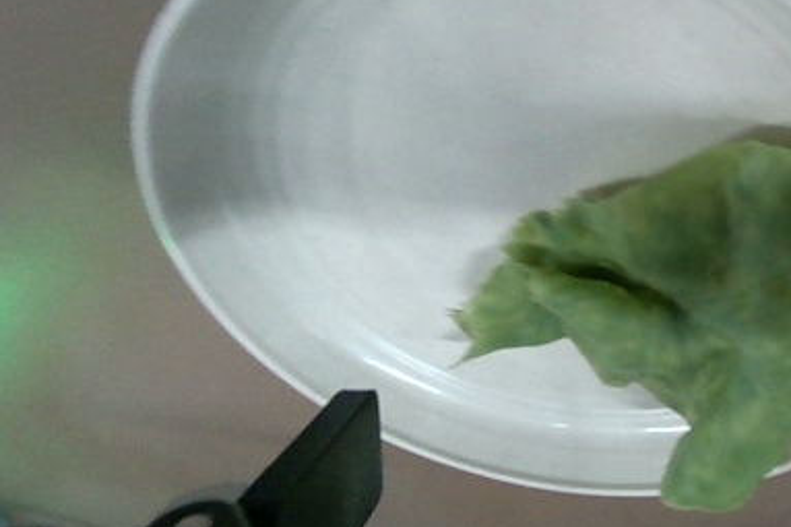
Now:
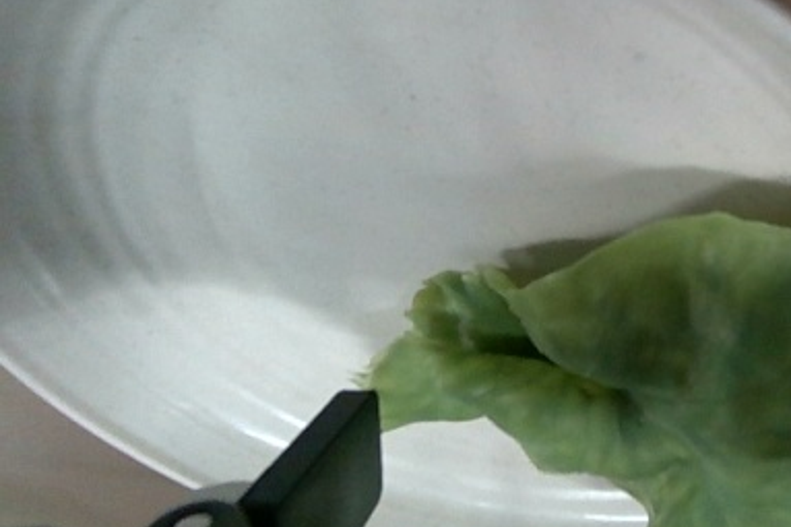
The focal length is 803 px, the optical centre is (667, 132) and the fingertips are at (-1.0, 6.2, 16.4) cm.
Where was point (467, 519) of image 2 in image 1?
[537, 439]
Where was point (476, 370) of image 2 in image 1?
[561, 284]
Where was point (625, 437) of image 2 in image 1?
[677, 335]
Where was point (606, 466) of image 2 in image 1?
[661, 359]
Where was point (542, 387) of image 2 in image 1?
[611, 297]
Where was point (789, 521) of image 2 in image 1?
out of view
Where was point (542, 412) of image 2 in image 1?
[612, 315]
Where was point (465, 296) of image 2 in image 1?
[551, 230]
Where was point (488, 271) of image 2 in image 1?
[570, 205]
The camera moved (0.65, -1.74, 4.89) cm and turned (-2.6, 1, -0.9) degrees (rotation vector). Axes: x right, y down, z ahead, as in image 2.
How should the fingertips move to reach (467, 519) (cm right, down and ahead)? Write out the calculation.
In image 1: (537, 439)
Lens distortion: small
Corrected for the turn = (537, 439) rotated by (2.6, -1, 0.9) degrees = (520, 397)
Disparity in y = 397 − 519 = -122 px
Pixels from centre = 397 − 132 = 265 px
Depth = (focal length × move down − pixels from centre × move ahead) / disparity = (803 × (-1.74) − 265 × 4.89) / (-122) = (-1397.22 − 1295.85) / (-122) = -2693.07 / (-122) = 22.1 cm
Right of the camera = (x − centre x) × depth / focal length = (467 − 667) × 22.1 / 803 = -5.5 cm
Down from the camera = (y − centre y) × depth / focal length = (519 − 132) × 22.1 / 803 = 10.7 cm
Offset = (right, down, depth) − fingertips = (-5.5, 10.7, 22.1) − (-1.0, 6.2, 16.4) = (-4.5, 4.5, 5.7) cm
Between the fingers? no
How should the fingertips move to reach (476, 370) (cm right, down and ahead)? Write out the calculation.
In image 1: (561, 284)
Lens distortion: small
Corrected for the turn = (561, 284) rotated by (2.6, -1, 0.9) degrees = (545, 245)
Disparity in y = 245 − 370 = -125 px
Pixels from centre = 245 − 132 = 113 px
Depth = (focal length × move down − pixels from centre × move ahead) / disparity = (803 × (-1.74) − 113 × 4.89) / (-125) = (-1397.22 − 552.57) / (-125) = -1949.79 / (-125) = 15.6 cm
Right of the camera = (x − centre x) × depth / focal length = (476 − 667) × 15.6 / 803 = -3.7 cm
Down from the camera = (y − centre y) × depth / focal length = (370 − 132) × 15.6 / 803 = 4.6 cm
Offset = (right, down, depth) − fingertips = (-3.7, 4.6, 15.6) − (-1.0, 6.2, 16.4) = (-2.7, -1.6, -0.8) cm
Between the fingers? maybe
